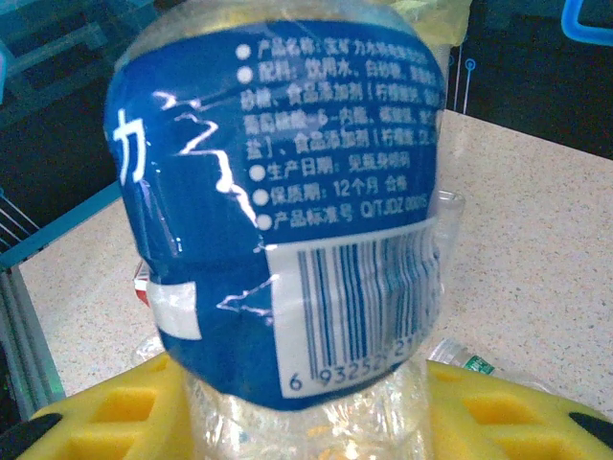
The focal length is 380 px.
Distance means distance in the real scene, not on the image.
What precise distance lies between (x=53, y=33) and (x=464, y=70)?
645mm

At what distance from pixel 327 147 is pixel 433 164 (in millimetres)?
24

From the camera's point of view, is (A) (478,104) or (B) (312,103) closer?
(B) (312,103)

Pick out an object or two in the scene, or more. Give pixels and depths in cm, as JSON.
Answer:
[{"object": "blue-labelled bottle", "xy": [278, 240], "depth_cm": 5.5}]

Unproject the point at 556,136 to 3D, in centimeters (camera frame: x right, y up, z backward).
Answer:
(35.8, 14.0, -53.4)

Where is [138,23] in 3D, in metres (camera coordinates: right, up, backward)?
(-0.296, 0.367, -0.648)

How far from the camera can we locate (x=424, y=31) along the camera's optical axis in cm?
28.0

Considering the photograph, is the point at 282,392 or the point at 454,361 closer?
the point at 282,392

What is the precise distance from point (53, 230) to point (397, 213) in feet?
2.624

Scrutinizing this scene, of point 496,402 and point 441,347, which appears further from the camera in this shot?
point 441,347

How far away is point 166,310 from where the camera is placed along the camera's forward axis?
61 mm

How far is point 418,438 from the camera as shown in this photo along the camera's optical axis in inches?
2.50

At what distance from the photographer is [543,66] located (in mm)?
492

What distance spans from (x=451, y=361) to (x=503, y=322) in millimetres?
99

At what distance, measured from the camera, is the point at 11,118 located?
1.955 ft

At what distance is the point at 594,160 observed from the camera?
502mm

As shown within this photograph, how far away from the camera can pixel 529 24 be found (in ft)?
1.557

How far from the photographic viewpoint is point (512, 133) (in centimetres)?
57.0
